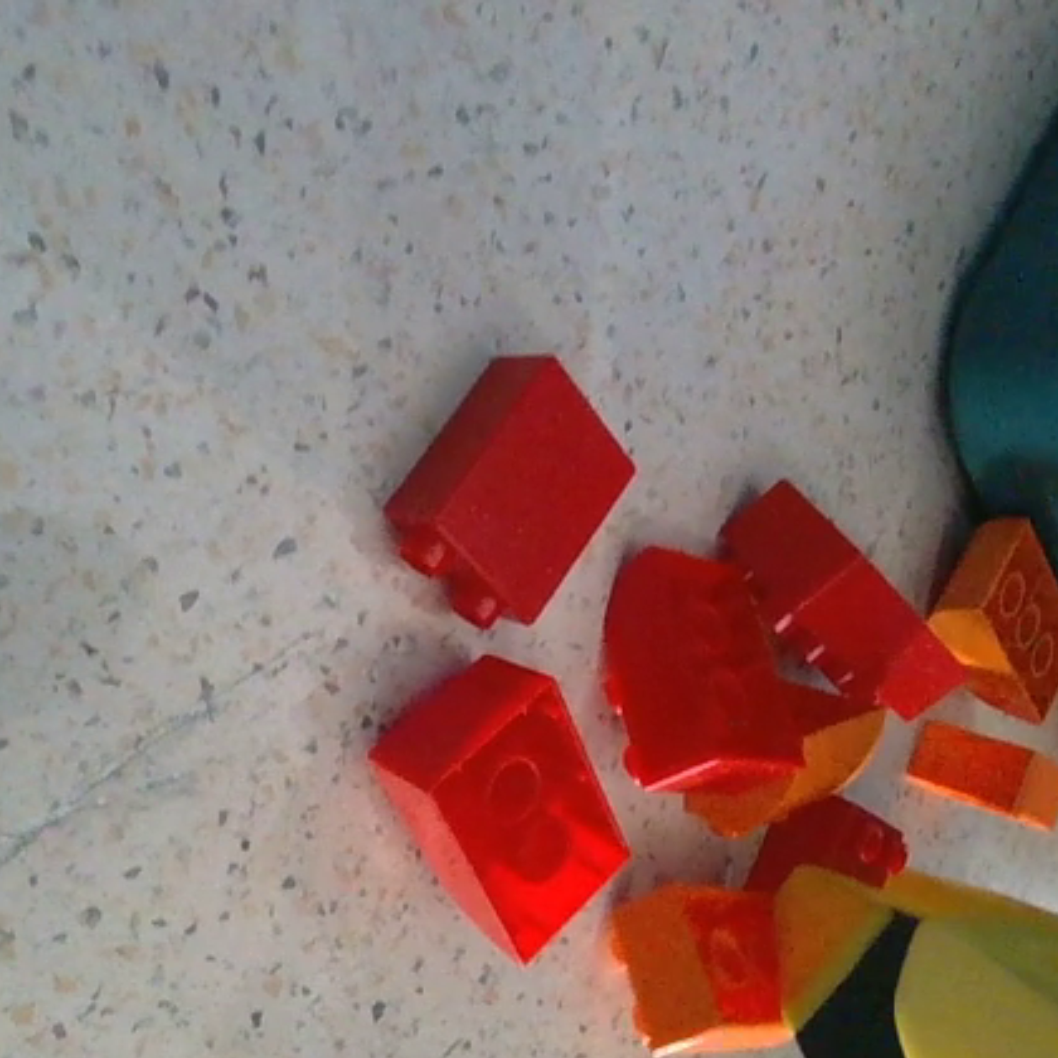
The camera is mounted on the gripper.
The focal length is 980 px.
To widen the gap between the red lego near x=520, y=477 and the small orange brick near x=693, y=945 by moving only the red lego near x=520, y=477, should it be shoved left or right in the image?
Left.

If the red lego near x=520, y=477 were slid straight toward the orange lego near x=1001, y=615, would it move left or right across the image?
Right.

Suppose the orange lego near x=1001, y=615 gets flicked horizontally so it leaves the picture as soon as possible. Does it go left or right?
Right.

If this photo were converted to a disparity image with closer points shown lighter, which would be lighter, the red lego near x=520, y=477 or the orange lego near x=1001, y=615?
The red lego.

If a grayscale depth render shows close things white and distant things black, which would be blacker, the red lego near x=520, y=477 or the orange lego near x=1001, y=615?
The orange lego.

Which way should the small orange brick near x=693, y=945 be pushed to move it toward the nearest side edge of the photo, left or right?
Right.

